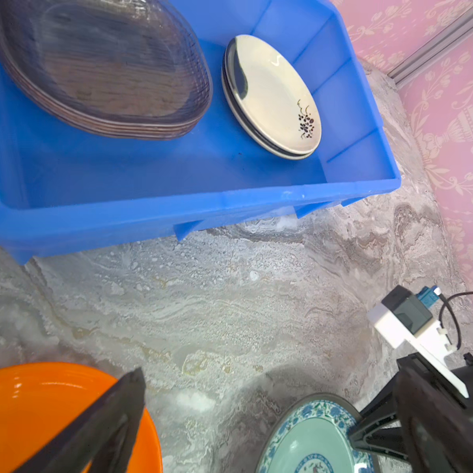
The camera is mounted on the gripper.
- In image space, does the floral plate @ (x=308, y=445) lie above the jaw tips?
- No.
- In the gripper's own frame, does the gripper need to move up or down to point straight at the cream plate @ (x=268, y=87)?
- Up.
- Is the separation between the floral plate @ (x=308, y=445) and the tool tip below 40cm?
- yes
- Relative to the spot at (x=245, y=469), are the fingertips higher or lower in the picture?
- Higher.
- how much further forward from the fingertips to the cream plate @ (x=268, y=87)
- 0.323m forward.
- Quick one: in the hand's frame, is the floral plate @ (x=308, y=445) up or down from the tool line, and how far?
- 0.183m down.
